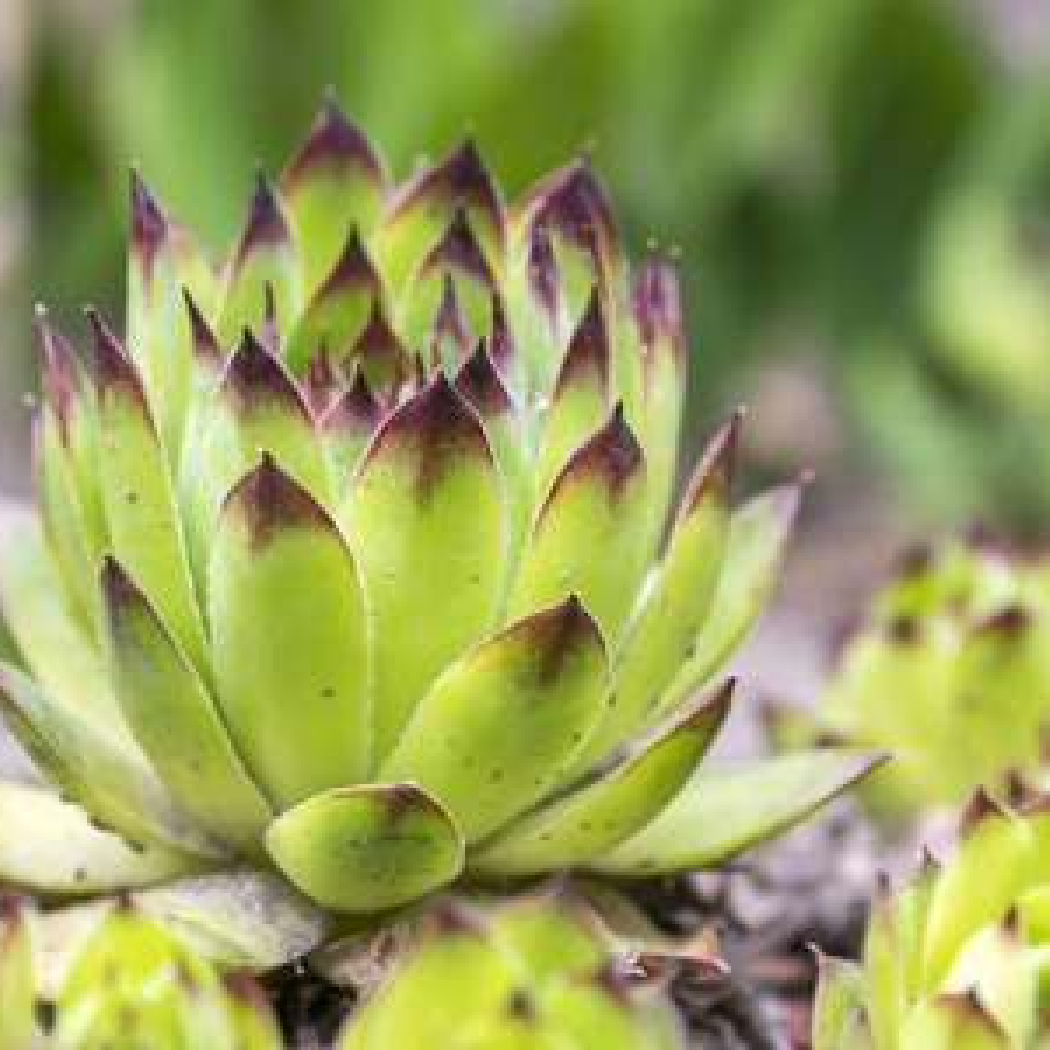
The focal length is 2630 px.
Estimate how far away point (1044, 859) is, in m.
0.219
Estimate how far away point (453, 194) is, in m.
0.239
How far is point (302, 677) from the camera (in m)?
0.214
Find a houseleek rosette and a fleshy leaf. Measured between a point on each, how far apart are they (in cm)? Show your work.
Houseleek rosette: at (372, 558), depth ≈ 21.4 cm
Fleshy leaf: at (425, 547), depth ≈ 21.2 cm
Difference in the image plane ≈ 0.4 cm
Depth difference = 21.4 - 21.2 = 0.2 cm
Total distance = sqrt(difference in the image plane^2 + depth difference^2) = sqrt(0.4^2 + 0.2^2) = 0.4 cm
